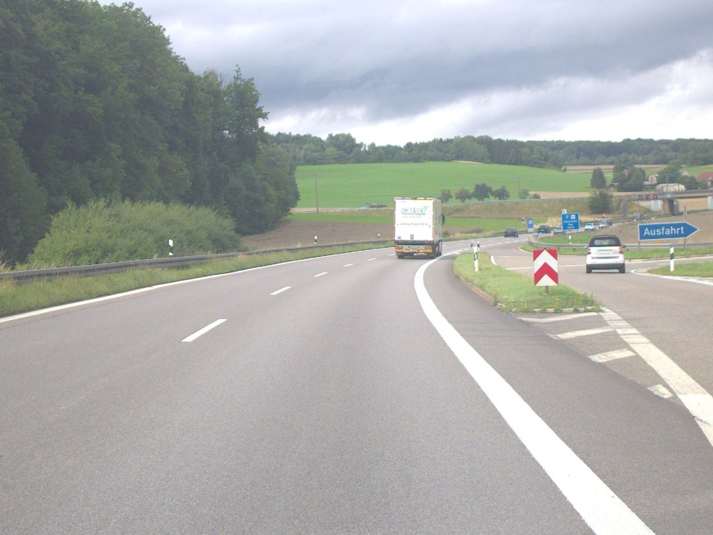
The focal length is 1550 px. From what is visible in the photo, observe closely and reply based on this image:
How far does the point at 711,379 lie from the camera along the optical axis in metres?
16.5

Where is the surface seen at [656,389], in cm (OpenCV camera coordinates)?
(301, 122, 1555)

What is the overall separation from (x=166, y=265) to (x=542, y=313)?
2021 centimetres

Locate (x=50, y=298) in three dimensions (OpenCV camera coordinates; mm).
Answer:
(-6256, 636, 31593)

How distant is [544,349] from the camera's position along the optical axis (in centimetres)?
2096

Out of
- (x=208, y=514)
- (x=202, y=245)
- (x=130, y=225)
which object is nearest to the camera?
(x=208, y=514)

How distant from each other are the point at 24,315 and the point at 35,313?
77 cm

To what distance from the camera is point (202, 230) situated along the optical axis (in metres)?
66.2

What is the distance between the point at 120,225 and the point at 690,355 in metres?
39.7

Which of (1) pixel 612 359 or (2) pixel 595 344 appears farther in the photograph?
(2) pixel 595 344

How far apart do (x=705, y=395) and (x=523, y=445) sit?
4.17 m

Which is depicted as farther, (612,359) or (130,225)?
(130,225)

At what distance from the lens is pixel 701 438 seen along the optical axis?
1171cm

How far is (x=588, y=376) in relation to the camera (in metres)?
17.0

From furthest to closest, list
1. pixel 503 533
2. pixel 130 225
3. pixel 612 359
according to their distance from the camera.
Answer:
pixel 130 225 > pixel 612 359 > pixel 503 533

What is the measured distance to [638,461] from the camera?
10600 millimetres

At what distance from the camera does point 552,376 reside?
55.6ft

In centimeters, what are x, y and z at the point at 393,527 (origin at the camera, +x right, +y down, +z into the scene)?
(19, 138, 825)

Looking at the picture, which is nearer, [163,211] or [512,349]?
[512,349]

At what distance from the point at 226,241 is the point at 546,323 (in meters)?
45.3

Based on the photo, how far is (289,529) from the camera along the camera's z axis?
8.12 m

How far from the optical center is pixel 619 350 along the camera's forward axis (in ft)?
68.0

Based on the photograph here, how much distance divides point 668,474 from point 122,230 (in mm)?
47863
